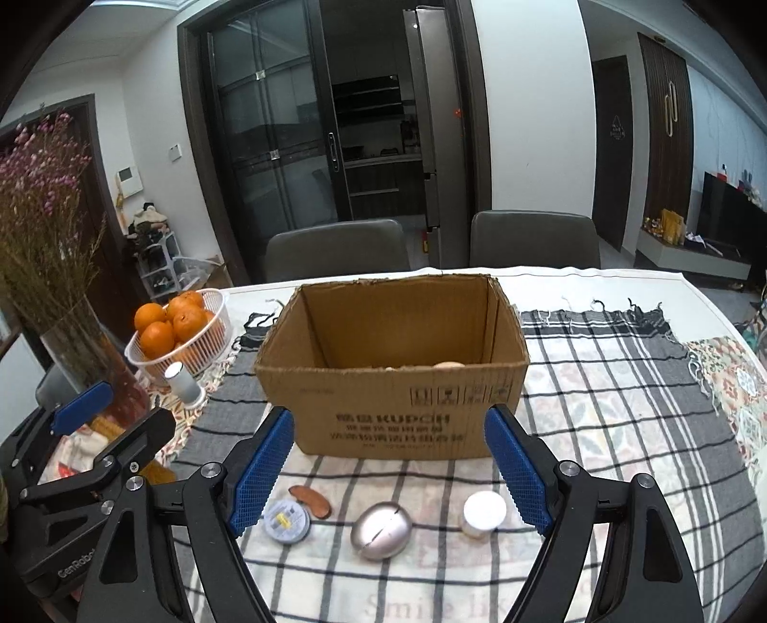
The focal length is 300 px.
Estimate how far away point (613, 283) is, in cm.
54.2
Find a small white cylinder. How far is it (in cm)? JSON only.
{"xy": [185, 384], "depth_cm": 38.3}
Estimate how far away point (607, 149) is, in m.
2.042
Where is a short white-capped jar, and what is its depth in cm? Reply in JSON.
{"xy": [483, 514], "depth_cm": 21.4}
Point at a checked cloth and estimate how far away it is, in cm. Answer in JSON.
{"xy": [599, 384], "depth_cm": 34.3}
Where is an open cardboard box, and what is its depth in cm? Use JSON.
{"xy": [393, 379], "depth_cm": 21.9}
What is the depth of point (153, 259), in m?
1.371
